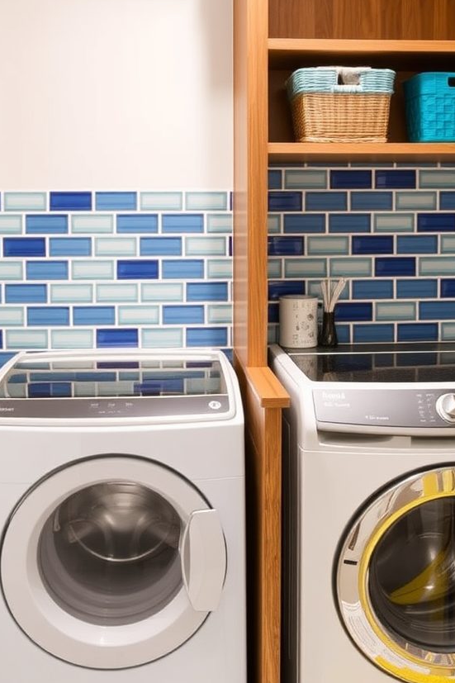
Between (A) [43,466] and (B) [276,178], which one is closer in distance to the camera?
(A) [43,466]

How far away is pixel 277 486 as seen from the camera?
2095 mm

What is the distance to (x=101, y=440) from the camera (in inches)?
81.9

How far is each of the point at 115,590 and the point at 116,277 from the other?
90cm

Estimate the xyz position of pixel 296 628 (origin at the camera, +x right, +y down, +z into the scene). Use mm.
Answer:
(158, 653, 2193)

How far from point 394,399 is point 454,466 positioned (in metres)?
0.20

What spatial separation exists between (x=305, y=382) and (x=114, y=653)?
723 mm

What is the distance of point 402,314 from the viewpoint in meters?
2.78

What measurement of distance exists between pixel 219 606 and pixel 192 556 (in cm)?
14

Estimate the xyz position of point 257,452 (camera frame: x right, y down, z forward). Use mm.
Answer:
(70, 254, 2192)

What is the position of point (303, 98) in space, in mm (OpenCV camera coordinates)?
(191, -611, 2322)

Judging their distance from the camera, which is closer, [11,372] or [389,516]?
[389,516]

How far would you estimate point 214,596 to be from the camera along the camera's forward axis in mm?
2095

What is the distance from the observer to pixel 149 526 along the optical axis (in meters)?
2.18

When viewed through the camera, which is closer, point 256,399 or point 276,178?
point 256,399

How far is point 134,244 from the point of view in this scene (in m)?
2.68

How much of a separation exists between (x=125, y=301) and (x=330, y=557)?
1.00 meters

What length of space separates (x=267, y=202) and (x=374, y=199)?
1.62 feet

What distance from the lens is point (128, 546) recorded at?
2.19 metres

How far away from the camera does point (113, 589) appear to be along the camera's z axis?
2186 mm

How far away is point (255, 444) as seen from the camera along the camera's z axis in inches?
87.6
